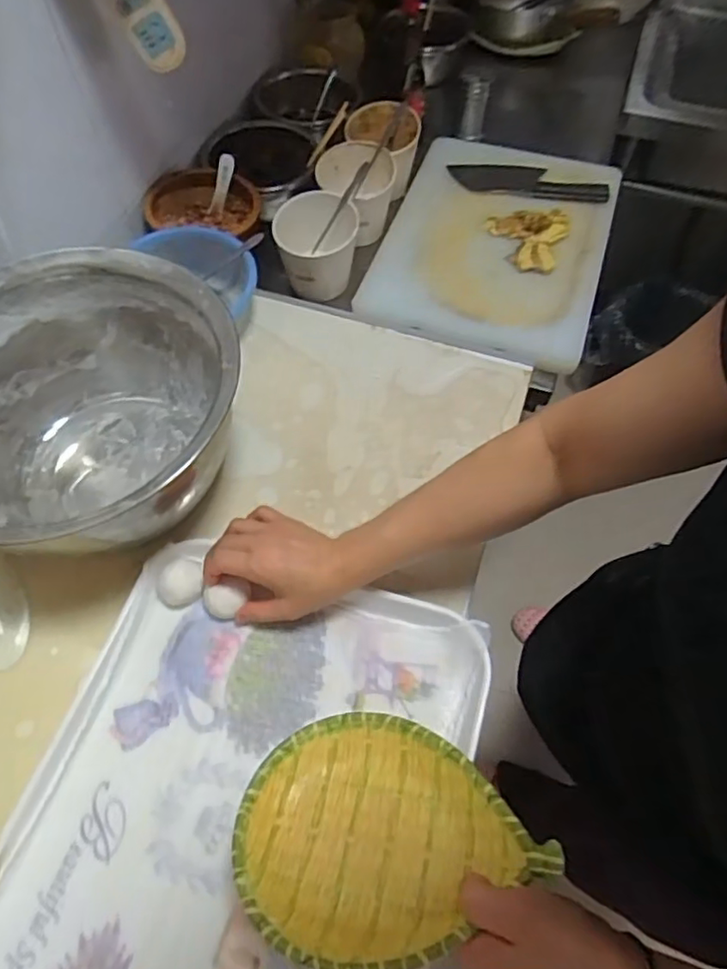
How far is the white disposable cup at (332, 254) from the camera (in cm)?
85.8
